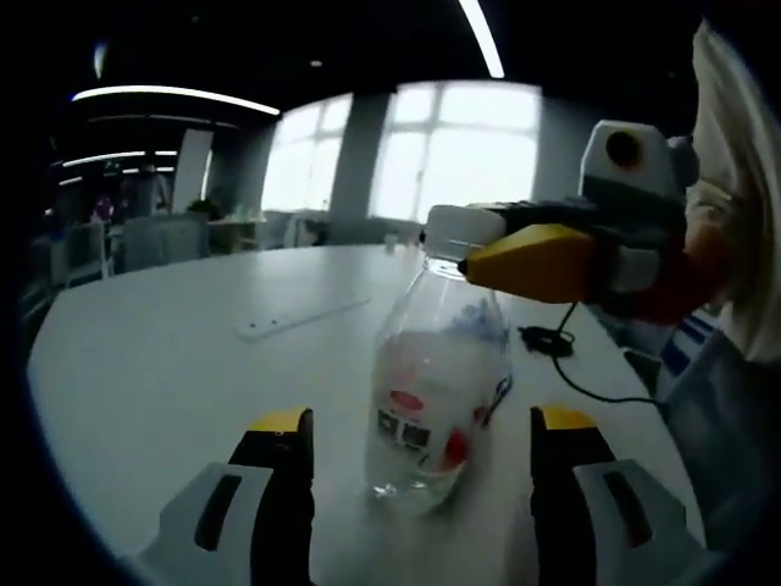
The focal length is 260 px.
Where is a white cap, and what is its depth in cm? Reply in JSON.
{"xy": [459, 231], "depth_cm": 8.5}
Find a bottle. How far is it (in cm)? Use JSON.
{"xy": [441, 363], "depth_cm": 9.1}
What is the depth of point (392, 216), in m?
2.789
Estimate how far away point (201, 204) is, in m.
2.211
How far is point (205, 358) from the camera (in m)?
0.224
